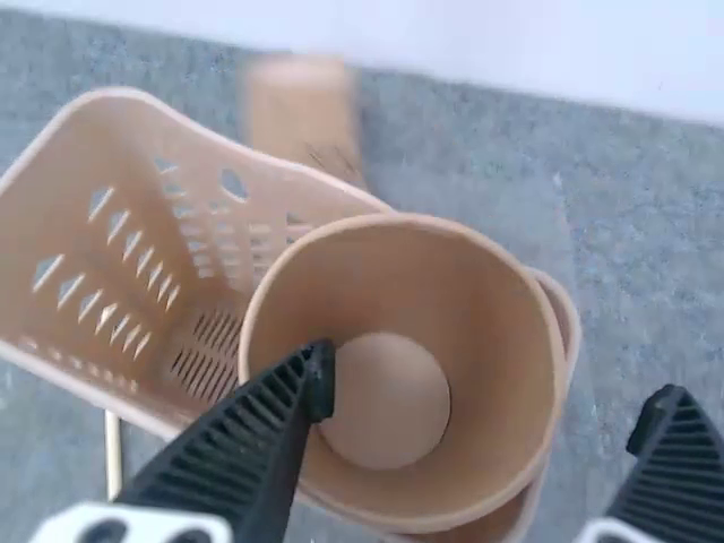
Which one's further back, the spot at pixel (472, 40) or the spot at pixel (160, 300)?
The spot at pixel (472, 40)

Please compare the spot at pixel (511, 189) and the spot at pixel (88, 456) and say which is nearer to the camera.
The spot at pixel (88, 456)

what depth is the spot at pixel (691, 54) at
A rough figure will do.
Around 15 inches

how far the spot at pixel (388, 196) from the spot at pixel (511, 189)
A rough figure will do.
Around 4 inches

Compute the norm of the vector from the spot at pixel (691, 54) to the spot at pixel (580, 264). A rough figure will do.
Around 8 inches

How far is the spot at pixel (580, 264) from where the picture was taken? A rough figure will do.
Around 14 inches

